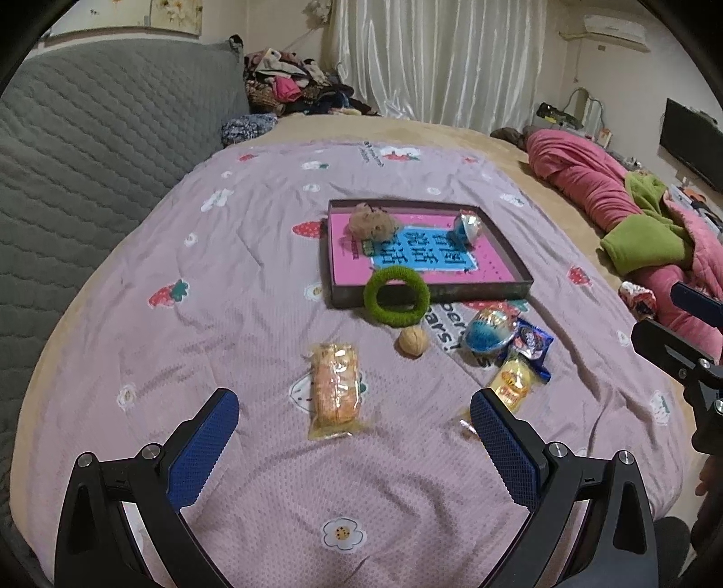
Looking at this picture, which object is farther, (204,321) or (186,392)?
(204,321)

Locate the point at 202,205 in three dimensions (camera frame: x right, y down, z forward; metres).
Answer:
(-0.329, -0.221, 0.498)

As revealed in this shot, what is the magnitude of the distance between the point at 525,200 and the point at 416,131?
30.42 inches

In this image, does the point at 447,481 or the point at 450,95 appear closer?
the point at 447,481

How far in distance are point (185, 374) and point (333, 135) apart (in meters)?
1.05

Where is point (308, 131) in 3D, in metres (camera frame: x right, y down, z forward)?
(-0.211, -0.768, 1.018)

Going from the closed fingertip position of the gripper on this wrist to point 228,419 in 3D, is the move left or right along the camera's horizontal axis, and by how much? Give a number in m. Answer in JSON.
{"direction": "left", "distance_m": 0.052}

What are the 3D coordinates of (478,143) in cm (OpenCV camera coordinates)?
(60.6, -83.0, 111.6)

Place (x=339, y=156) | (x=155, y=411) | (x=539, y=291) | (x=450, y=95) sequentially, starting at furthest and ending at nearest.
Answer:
(x=450, y=95) → (x=339, y=156) → (x=539, y=291) → (x=155, y=411)

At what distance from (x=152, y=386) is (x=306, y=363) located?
0.582 feet

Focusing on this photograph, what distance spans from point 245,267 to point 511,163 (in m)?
1.11

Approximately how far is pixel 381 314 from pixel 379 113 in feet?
7.66

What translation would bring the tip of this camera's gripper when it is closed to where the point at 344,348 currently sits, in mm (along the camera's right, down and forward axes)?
(-12, 3, 137)

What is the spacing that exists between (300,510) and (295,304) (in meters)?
0.23

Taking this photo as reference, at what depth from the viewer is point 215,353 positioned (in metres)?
0.28

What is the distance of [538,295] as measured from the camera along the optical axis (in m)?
0.37

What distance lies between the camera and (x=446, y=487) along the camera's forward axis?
0.637ft

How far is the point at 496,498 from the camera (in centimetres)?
18.2

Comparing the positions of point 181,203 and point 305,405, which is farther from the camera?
point 181,203

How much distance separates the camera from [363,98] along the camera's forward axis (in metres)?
1.91

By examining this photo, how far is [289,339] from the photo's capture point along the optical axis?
302mm

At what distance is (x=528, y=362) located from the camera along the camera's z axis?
261mm

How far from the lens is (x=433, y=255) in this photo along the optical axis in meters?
0.42

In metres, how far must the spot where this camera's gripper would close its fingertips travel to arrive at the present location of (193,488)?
0.09

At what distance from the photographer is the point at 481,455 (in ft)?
0.70

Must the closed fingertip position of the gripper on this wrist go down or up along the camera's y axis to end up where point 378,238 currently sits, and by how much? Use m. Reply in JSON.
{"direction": "up", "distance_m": 0.144}

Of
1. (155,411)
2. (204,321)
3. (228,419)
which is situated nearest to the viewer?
(228,419)
